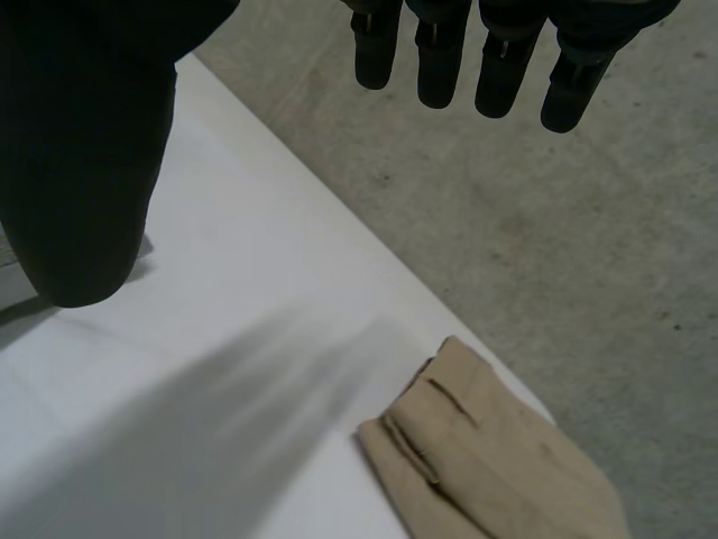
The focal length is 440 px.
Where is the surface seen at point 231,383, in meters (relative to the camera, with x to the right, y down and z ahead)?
(-0.079, 0.075, 0.283)

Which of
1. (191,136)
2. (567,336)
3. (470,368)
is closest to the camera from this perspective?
(470,368)

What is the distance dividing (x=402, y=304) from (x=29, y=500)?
1.444 feet

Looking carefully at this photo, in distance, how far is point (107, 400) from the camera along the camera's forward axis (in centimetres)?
22.2

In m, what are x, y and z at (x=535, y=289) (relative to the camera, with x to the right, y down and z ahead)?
(0.262, 0.034, 0.640)

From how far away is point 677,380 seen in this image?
0.60 meters

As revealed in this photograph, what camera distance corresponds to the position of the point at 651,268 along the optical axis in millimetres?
584

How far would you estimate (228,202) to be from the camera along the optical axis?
17.61 inches

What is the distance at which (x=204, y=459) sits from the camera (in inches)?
9.19

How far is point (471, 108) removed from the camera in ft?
2.04

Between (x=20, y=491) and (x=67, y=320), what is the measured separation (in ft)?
0.30

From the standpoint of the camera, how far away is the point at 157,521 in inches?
7.78

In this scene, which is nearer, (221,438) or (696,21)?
(221,438)

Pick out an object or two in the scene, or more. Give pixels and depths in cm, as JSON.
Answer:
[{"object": "folded beige cloth", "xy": [482, 460], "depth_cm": 28.5}]

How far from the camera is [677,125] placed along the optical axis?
54.3cm

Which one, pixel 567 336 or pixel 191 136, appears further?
pixel 567 336

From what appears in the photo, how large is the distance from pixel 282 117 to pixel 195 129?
0.23 m

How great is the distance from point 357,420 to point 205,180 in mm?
279
